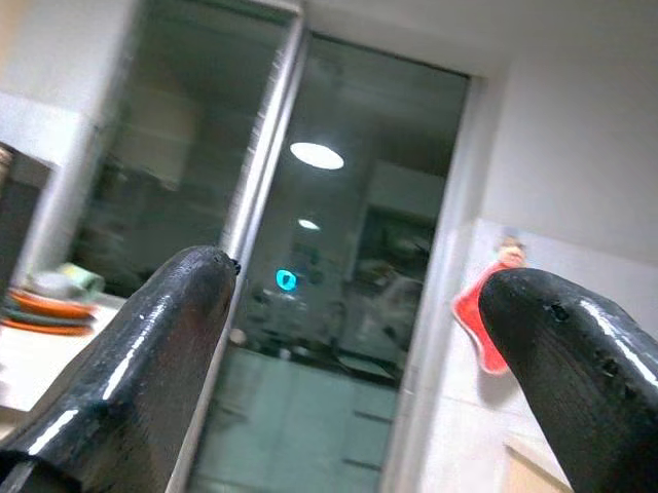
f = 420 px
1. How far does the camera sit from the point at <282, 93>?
1192 mm
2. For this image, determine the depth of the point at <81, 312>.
869 mm
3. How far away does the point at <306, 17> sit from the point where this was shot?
1213 mm
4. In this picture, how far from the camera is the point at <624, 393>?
61 mm
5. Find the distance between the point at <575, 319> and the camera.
71 mm
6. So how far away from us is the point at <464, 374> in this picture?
1031 mm
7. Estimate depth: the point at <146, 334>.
65 mm
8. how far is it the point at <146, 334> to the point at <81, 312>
956 mm
